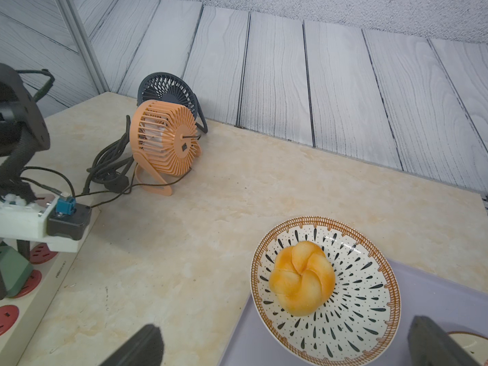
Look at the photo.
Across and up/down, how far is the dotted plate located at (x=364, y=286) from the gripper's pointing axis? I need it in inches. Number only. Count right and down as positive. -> [5.0, 6.4]
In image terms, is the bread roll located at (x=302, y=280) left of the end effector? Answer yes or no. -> No
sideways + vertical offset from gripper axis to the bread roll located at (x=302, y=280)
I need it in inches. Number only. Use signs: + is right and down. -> [1.4, 5.4]
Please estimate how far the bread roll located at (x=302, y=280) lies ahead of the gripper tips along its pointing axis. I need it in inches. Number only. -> 6.4
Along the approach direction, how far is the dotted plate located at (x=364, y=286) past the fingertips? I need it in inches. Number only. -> 7.0
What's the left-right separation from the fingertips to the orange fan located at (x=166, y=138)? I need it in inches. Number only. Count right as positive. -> -7.5
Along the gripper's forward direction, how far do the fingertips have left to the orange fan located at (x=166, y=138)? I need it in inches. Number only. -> 13.3
